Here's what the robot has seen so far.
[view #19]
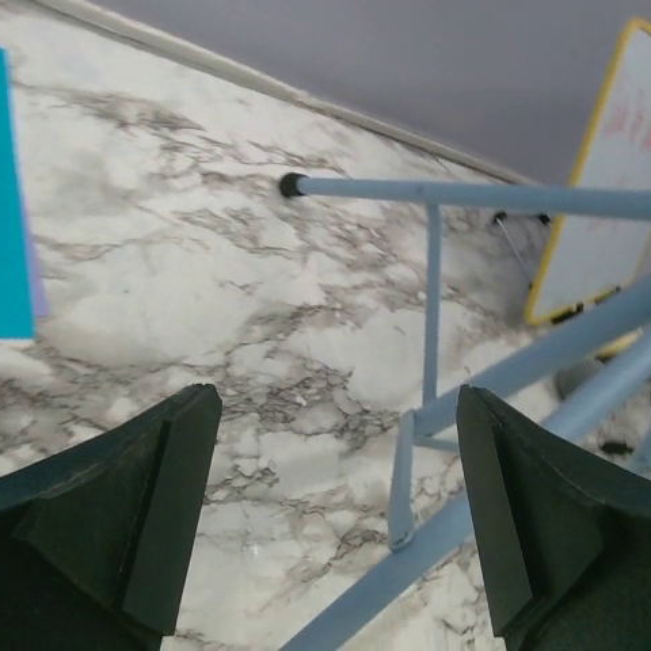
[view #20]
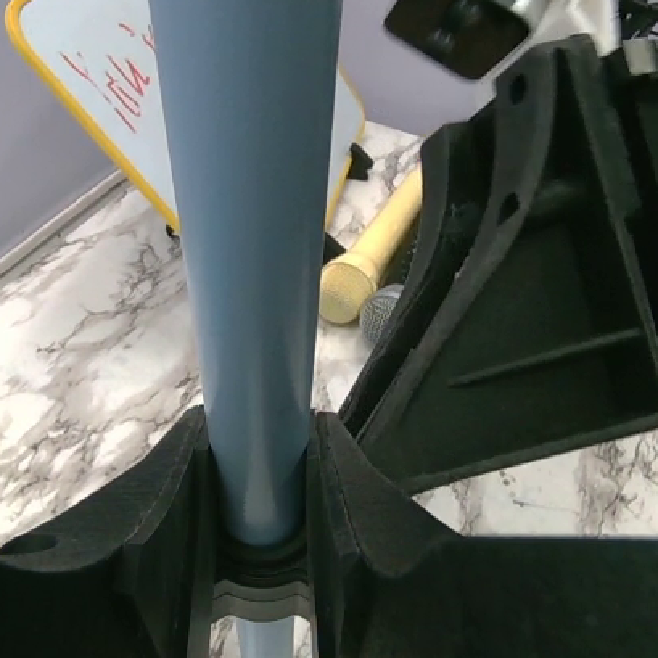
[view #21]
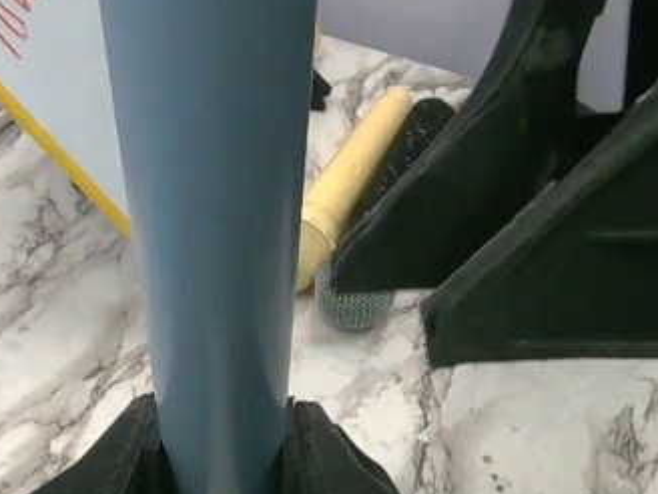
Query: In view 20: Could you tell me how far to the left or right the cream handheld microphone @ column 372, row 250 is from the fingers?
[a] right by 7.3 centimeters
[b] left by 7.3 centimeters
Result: [a]
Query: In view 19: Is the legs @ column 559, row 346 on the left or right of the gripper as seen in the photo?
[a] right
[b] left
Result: [a]
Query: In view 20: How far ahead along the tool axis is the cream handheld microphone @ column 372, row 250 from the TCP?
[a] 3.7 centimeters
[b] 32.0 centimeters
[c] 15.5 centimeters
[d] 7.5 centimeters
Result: [b]
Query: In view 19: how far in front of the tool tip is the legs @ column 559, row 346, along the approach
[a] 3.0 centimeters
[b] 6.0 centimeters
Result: [b]
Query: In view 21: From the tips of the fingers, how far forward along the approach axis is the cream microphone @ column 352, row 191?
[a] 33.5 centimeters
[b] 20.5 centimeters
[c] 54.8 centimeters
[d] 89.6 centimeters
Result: [a]
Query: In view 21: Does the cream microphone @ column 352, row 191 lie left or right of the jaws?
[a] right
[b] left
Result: [a]
